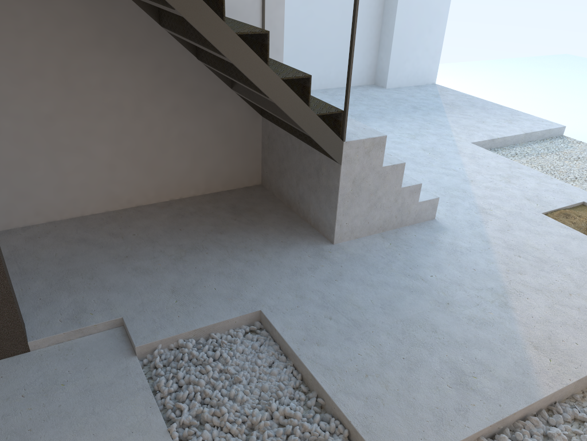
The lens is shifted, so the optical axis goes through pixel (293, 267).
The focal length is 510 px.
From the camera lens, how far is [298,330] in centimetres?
272

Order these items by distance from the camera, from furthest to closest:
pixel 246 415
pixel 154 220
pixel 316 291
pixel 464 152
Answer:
pixel 464 152 → pixel 154 220 → pixel 316 291 → pixel 246 415

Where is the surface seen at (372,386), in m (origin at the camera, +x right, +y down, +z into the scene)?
(0.37, 0.56, 2.40)

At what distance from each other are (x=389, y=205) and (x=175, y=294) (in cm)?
163

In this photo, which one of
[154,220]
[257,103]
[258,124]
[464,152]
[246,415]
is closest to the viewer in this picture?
[246,415]

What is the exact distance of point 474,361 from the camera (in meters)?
2.57

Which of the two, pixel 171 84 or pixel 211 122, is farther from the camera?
pixel 211 122

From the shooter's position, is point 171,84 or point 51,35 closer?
point 51,35

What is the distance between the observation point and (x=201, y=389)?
2412 millimetres

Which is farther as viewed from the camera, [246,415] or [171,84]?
[171,84]

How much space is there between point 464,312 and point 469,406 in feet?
2.41

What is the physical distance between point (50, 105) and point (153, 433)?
7.47 ft

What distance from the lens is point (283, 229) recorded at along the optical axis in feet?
12.0

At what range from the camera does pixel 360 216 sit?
138 inches

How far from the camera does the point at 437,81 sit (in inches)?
452

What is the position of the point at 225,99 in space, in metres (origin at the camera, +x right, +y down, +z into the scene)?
(-0.51, -1.27, 3.82)

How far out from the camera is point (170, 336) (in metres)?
2.64

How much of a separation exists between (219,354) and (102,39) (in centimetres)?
216

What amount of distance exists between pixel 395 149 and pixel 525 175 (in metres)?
1.27

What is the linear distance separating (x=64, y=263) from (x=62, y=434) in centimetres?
133

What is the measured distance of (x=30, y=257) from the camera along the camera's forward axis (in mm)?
3224

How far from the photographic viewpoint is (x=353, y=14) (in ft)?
9.05

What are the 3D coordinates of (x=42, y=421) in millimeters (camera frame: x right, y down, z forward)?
(-1104, 670, 2222)
